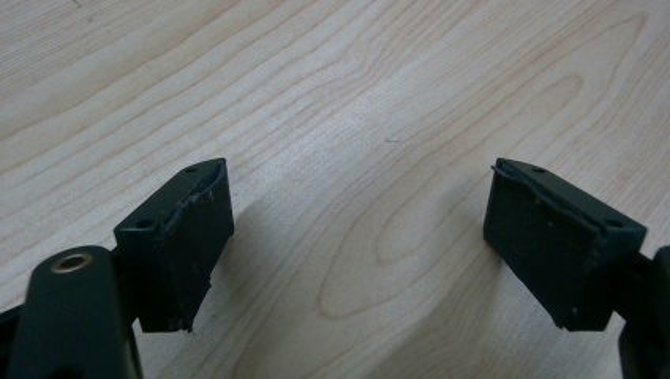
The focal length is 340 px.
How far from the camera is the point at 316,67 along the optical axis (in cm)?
12.9

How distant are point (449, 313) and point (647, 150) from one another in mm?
90

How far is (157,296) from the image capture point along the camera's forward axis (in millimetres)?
64

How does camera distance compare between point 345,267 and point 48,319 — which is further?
point 345,267

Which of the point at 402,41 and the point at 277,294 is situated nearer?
the point at 277,294

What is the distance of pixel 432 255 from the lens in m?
0.10

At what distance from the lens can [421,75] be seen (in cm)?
12.8

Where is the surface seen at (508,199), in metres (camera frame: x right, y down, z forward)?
(0.041, 0.002, 0.080)

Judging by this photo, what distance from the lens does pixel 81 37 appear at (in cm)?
13.6

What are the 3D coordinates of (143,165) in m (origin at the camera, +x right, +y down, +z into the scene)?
(-0.063, -0.008, 0.112)

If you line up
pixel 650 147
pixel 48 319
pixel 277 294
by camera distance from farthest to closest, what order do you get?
1. pixel 650 147
2. pixel 277 294
3. pixel 48 319

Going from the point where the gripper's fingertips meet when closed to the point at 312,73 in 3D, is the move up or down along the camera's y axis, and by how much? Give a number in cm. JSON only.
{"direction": "up", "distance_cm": 3.9}

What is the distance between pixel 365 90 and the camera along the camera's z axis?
4.91 inches

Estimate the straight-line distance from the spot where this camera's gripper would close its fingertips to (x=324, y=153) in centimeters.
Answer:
1.2

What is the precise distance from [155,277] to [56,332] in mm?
16

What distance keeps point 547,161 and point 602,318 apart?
62 mm

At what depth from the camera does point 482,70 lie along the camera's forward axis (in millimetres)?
129

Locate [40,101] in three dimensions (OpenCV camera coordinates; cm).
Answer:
(-10.6, -3.2, 12.3)

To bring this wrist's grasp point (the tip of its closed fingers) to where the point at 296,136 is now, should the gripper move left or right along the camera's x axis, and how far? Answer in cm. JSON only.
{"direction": "left", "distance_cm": 1.8}

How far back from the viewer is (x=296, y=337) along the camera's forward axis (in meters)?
0.09

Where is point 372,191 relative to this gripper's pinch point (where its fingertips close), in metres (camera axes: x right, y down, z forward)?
(0.007, 0.005, 0.000)

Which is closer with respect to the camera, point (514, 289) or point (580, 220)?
point (580, 220)

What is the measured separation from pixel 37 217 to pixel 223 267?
0.06 m

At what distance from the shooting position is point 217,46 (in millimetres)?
134

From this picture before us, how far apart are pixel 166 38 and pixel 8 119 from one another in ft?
0.20

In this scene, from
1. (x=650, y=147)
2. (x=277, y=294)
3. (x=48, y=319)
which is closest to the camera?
(x=48, y=319)

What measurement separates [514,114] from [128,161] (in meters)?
0.13
